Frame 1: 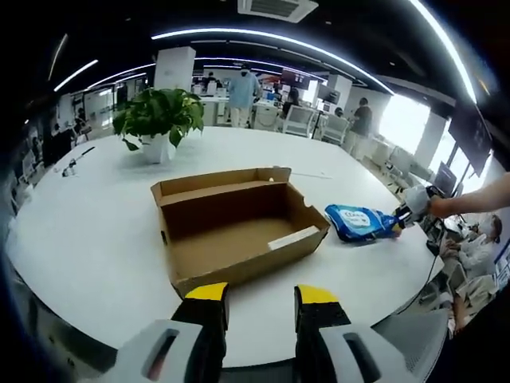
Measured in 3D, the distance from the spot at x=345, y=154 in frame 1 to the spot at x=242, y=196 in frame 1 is 1039 mm.
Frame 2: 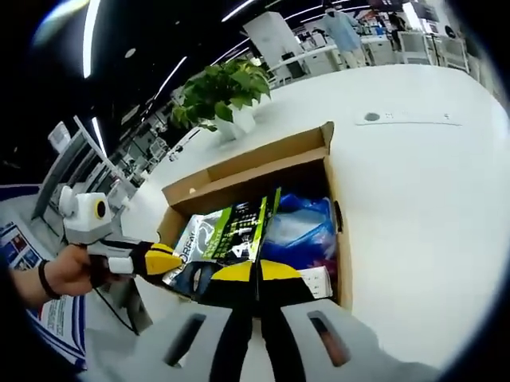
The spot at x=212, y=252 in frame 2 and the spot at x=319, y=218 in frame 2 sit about 116 mm from each other.
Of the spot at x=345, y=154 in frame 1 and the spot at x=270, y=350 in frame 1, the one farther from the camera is the spot at x=345, y=154 in frame 1.
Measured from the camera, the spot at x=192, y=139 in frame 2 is 1152 mm away.
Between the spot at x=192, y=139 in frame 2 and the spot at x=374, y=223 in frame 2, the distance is 1229 mm.
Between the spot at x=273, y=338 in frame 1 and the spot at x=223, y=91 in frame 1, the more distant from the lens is the spot at x=223, y=91 in frame 1.
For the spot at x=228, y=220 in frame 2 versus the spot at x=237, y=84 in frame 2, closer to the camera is the spot at x=228, y=220 in frame 2.
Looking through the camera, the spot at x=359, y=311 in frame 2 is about 113 mm away.
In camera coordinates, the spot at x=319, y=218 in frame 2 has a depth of 158 mm.
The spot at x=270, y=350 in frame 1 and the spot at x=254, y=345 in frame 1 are 26 mm apart.
